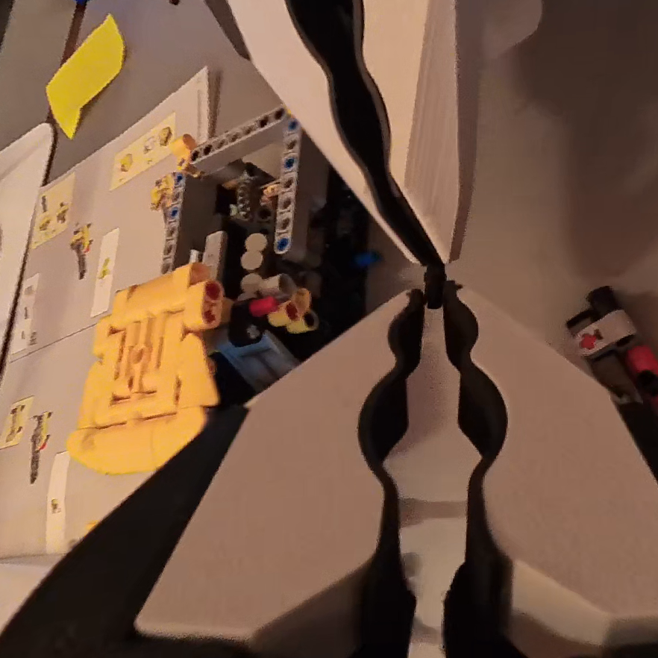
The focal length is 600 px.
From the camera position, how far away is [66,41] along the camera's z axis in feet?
1.822

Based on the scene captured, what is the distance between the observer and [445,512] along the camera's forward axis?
182 mm

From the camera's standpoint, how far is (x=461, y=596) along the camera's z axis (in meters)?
0.170

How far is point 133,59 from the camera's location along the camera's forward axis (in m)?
0.449

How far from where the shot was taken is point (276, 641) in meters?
0.065

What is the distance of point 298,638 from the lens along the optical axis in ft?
0.214

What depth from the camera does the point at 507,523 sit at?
72 millimetres
